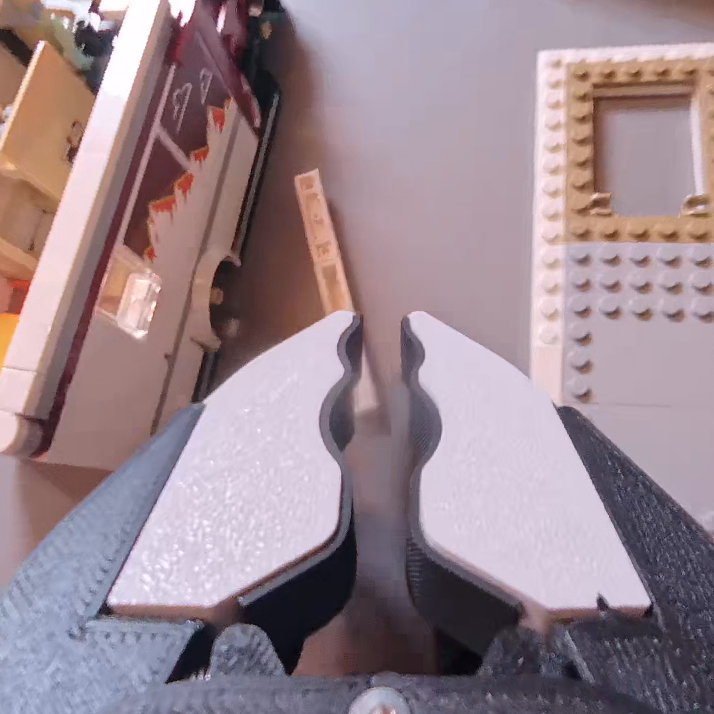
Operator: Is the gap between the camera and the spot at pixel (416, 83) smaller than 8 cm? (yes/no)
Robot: no
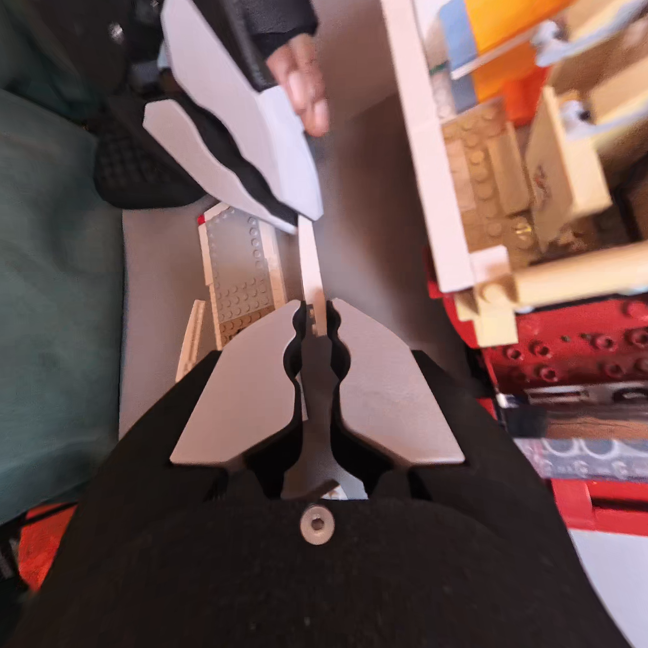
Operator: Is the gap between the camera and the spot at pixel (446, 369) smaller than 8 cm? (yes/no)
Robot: no
